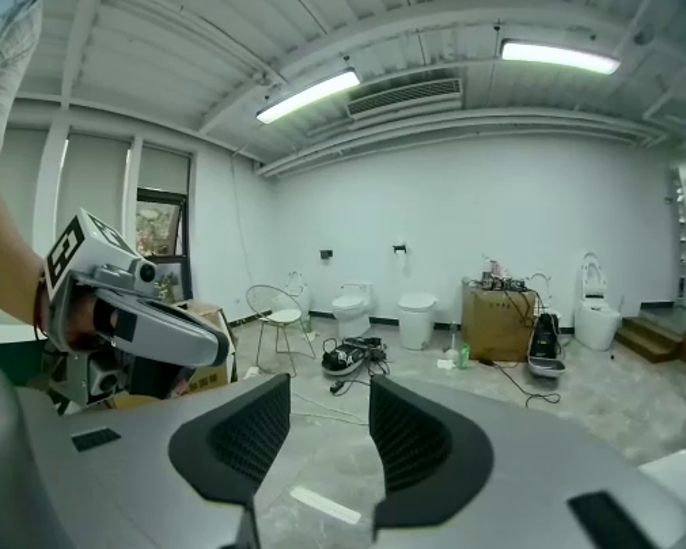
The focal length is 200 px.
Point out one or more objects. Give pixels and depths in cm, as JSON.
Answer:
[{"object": "bottle", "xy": [463, 356], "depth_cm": 154.1}]

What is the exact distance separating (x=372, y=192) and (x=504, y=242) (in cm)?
177.8

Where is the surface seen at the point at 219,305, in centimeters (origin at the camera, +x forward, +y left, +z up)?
(256.7, 172.1, -43.3)

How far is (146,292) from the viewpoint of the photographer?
5.90 inches

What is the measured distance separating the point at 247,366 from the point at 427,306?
1778mm

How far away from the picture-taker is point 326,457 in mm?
811

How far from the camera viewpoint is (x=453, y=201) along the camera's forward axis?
89.55 inches

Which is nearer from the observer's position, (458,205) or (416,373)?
(416,373)

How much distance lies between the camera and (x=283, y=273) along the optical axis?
11.484 ft

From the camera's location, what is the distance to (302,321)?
2733 millimetres

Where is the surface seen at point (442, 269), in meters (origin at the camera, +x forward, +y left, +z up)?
(2.419, -1.228, 0.057)

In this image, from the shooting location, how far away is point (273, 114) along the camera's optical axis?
1776 mm

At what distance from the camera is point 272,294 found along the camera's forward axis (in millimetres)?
3467

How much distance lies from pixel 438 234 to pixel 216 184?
3.048 metres

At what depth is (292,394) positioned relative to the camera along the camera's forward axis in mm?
1327

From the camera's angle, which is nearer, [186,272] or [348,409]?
[348,409]

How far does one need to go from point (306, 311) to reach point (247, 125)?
9.095ft
